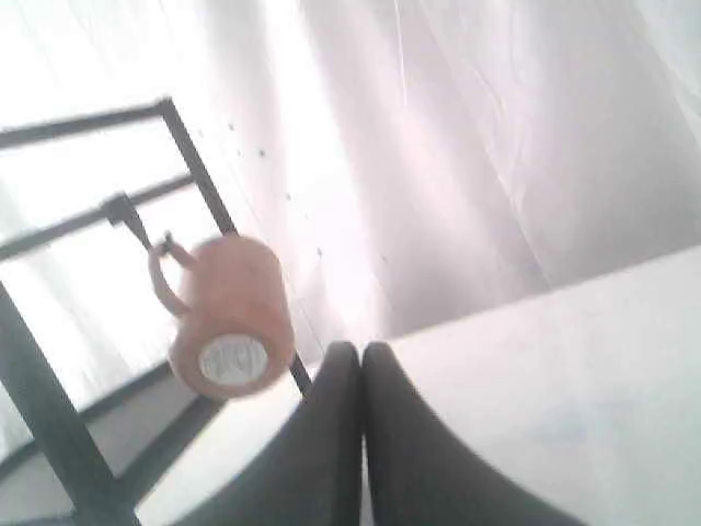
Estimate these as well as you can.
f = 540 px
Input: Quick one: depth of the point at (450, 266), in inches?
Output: About 32.9 in.
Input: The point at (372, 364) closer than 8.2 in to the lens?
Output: Yes.
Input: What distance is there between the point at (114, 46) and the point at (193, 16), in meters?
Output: About 0.163 m.
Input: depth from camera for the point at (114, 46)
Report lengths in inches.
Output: About 35.9 in.
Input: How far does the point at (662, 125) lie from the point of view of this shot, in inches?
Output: About 27.8 in.
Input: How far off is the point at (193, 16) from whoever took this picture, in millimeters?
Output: About 851 mm.
